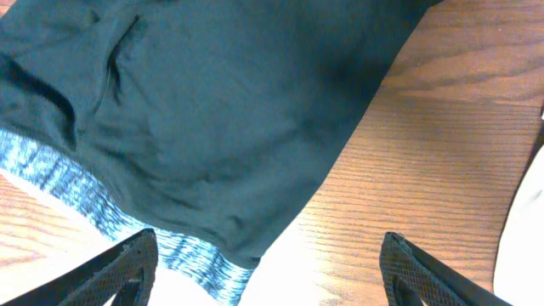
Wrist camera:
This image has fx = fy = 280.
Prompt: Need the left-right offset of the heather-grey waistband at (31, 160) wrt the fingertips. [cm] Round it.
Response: 22 centimeters left

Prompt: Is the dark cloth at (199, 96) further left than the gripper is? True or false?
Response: true

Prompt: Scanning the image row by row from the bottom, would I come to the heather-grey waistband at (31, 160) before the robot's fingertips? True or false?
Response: false

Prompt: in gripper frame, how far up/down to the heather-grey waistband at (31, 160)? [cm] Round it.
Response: 4 centimeters down

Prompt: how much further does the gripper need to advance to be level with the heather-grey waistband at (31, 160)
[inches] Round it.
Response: 6 inches

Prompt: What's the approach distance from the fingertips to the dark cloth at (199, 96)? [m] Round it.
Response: 0.17 meters

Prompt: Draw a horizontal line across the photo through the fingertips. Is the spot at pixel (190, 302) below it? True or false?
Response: true

